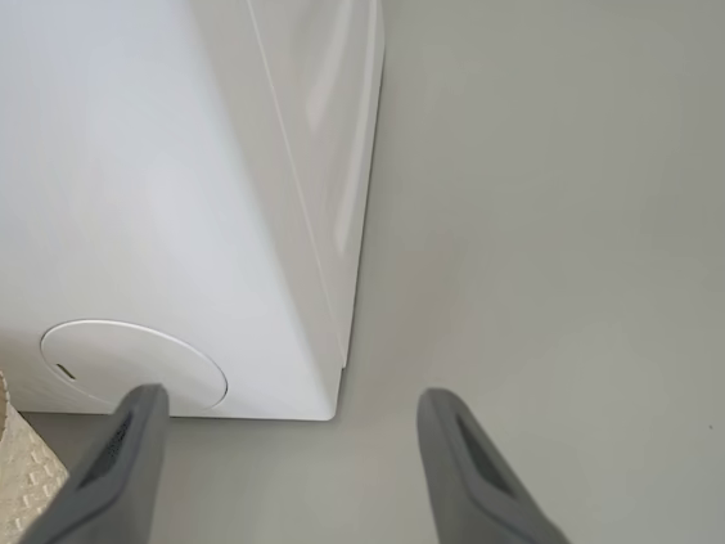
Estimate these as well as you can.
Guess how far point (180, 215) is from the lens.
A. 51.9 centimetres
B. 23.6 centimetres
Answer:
B
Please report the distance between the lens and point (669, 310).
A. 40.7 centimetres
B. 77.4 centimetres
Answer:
A
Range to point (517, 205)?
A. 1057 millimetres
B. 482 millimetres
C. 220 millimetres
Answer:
B
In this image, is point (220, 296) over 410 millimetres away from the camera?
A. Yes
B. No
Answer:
B
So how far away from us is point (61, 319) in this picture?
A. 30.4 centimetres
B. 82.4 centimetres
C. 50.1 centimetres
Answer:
A
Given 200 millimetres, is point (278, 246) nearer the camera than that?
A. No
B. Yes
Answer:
A
